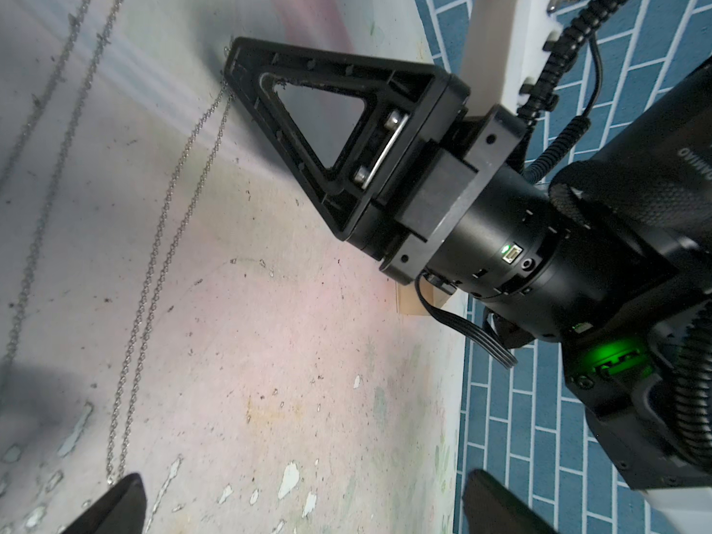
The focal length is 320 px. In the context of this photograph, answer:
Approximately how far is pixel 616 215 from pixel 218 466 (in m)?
0.188

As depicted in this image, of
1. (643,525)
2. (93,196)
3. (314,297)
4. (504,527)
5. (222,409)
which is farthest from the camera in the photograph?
(643,525)

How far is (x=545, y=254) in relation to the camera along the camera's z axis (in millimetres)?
136

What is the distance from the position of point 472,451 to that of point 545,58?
75.6 centimetres

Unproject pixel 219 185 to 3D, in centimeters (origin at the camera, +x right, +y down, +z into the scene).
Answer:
(-6.5, -3.5, 14.7)

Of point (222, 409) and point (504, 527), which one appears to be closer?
point (504, 527)

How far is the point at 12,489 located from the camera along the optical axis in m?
0.075

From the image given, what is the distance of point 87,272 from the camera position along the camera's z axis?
9.5cm

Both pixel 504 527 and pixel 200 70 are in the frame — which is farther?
pixel 200 70

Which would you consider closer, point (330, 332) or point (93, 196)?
point (93, 196)

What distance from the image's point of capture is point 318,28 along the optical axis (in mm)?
221

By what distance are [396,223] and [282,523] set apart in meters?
0.182

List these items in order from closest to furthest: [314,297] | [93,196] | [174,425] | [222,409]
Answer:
[93,196]
[174,425]
[222,409]
[314,297]

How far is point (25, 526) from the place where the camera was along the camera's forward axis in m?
0.077

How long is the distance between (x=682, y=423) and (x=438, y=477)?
1.666ft

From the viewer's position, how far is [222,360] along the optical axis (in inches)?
5.76

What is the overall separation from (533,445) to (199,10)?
82.5 cm

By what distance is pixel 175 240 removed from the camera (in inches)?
4.93

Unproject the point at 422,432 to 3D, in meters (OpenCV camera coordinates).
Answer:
(0.087, 0.215, 0.456)

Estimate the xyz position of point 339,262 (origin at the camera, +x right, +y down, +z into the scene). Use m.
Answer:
(-0.015, -0.002, 0.249)

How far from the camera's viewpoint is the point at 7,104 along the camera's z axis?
80 mm

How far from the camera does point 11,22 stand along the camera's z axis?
8.2 centimetres

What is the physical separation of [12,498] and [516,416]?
0.808 m
